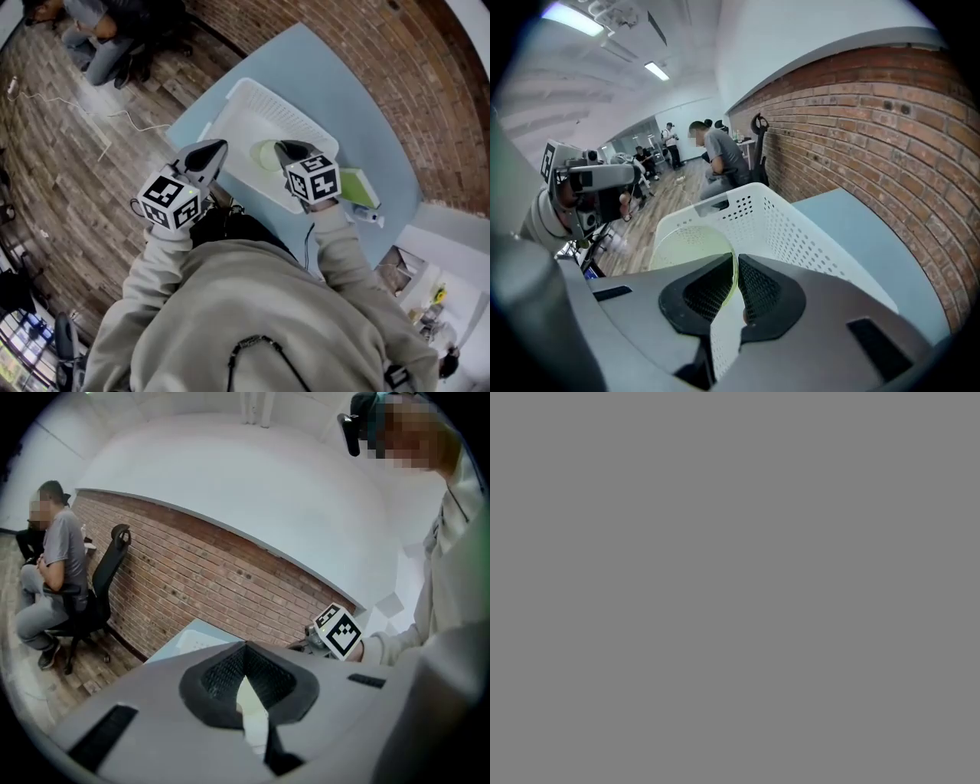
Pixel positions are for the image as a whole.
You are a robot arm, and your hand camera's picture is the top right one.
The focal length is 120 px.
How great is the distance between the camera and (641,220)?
1813mm

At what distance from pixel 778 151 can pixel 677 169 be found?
3.759 m

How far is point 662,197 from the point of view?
2.357 metres

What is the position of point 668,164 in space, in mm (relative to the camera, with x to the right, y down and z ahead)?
(-2742, -1358, 4270)

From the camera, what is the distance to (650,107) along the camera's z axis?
278.4 centimetres

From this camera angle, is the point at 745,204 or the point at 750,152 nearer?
the point at 745,204

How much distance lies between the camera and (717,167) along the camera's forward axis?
97.7cm

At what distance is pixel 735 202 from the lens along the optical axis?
0.281m

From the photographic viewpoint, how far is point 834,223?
36.4cm

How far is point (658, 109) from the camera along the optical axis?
2.900m

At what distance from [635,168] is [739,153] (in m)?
1.019

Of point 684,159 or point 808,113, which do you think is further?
point 684,159

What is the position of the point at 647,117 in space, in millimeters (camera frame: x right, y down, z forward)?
(-3061, -2800, 2939)

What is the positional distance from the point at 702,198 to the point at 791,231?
102.9cm

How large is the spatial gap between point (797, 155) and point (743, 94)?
110.1 centimetres

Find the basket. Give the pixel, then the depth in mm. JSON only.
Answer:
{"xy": [796, 230], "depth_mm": 190}

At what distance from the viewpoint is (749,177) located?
1163 mm

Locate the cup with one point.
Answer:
(685,246)

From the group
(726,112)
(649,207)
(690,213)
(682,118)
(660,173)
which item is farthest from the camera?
(660,173)
